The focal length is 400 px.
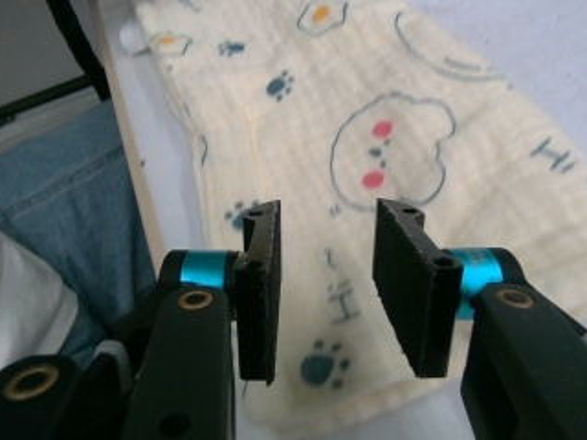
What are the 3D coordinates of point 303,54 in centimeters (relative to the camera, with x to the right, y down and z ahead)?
(0.6, -9.1, 21.7)

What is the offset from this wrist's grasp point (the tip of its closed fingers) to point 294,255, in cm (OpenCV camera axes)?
(-0.7, 0.7, 4.2)

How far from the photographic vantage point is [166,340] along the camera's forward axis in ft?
0.190

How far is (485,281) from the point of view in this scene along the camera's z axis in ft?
0.247

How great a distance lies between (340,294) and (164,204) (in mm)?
92

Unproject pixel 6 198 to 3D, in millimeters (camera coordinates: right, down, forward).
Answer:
(-228, -17, 312)

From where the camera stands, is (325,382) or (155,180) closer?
(325,382)

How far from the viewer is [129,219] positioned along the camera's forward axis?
1.063 ft

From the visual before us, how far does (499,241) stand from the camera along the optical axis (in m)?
0.142

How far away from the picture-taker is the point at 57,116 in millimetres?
1302

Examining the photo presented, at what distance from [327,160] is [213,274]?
0.108 meters

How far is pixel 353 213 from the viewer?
0.523ft

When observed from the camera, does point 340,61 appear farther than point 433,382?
Yes

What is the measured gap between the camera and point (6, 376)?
2.09 inches

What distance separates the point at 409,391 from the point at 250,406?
51 millimetres

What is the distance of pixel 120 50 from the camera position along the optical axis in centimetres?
25.9

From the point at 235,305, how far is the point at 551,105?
16.6cm

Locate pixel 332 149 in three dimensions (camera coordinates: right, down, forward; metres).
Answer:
(0.018, -0.032, 0.179)

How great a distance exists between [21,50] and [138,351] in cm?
194.7

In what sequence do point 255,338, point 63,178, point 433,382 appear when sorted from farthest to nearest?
point 63,178 → point 433,382 → point 255,338

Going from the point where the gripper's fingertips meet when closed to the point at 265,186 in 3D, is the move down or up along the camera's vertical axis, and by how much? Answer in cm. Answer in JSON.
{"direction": "up", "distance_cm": 2.1}

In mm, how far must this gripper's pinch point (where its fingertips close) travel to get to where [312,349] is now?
42

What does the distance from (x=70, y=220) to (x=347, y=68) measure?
24.3 centimetres

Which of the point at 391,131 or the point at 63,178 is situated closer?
the point at 391,131

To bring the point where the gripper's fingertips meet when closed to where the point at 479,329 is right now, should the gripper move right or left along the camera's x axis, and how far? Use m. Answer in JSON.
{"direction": "right", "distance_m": 0.024}

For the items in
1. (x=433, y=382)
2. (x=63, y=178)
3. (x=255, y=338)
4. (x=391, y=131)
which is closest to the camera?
(x=255, y=338)

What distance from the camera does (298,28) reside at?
0.759 feet
